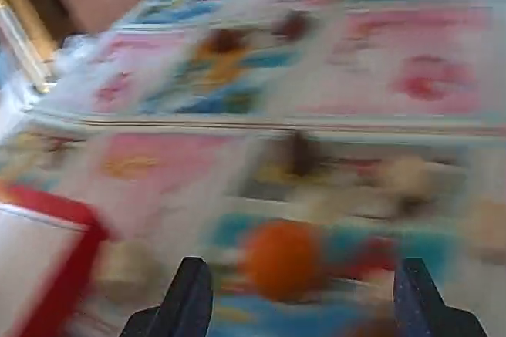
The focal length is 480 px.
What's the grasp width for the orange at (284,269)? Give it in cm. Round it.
3
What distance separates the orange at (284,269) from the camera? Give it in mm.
179
